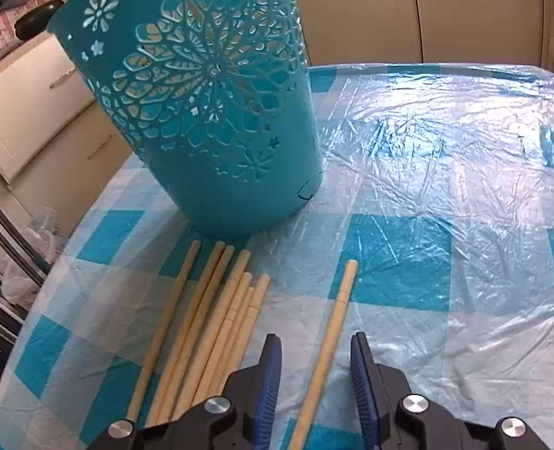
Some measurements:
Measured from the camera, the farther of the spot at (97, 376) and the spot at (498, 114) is the spot at (498, 114).
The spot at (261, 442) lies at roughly 7 cm from the camera.
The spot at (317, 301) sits 14 cm from the camera.
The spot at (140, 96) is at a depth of 12 cm.
